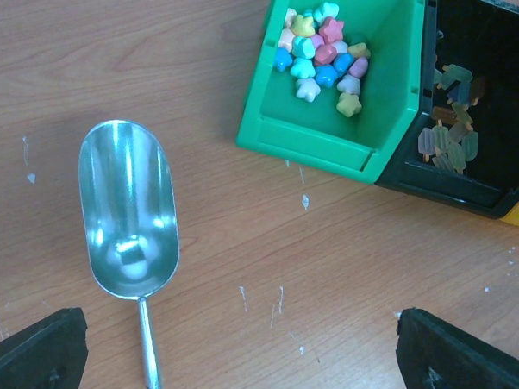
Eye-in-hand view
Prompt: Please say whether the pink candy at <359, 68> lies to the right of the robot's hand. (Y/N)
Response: Y

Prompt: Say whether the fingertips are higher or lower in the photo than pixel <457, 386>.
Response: Higher

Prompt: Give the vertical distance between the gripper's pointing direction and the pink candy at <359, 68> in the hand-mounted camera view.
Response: Up: 58 mm

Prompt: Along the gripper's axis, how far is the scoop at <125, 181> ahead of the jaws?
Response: Approximately 132 mm

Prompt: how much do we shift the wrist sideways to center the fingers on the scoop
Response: Left: 76 mm

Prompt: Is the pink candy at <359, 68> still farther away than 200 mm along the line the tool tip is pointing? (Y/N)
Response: Y

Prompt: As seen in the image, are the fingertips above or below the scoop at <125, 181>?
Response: Below

